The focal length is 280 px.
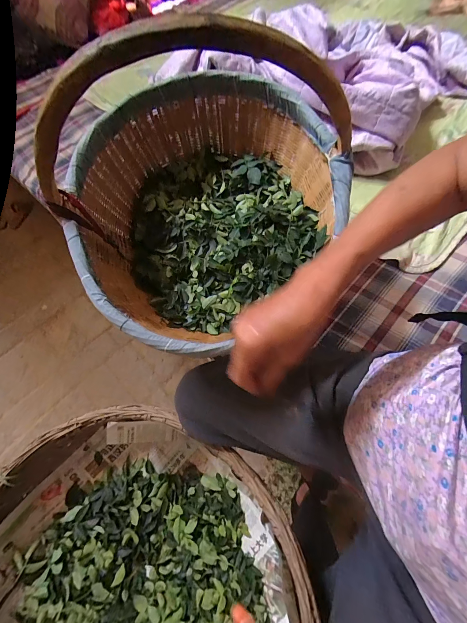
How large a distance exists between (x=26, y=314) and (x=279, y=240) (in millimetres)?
1314

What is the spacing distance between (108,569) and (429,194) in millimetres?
780

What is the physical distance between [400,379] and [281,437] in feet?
0.617

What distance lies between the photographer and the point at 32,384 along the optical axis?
1.179m

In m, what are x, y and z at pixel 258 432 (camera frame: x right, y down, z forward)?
(0.039, 0.186, 0.440)

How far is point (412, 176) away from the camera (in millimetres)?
288

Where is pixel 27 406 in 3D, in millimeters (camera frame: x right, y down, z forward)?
(-831, 379, 1146)

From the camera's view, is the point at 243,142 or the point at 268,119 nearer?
the point at 268,119

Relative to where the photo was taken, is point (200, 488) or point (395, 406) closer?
point (395, 406)

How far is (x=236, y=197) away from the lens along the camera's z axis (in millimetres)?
576

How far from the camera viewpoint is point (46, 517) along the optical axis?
578 mm

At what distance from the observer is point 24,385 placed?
1178mm

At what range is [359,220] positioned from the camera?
0.983 feet

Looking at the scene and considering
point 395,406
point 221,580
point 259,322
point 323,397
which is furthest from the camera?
point 221,580

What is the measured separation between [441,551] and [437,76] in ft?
3.691

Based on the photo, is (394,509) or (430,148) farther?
(430,148)

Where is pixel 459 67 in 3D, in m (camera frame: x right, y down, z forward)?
(0.657, -0.710, 0.814)

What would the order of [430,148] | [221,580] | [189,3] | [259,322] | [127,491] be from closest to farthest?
[259,322], [221,580], [127,491], [430,148], [189,3]

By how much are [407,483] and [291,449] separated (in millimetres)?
175

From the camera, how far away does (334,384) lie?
1.343ft

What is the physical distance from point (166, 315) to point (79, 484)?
427 millimetres

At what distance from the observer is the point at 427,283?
1.832 ft

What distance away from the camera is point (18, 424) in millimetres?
1116
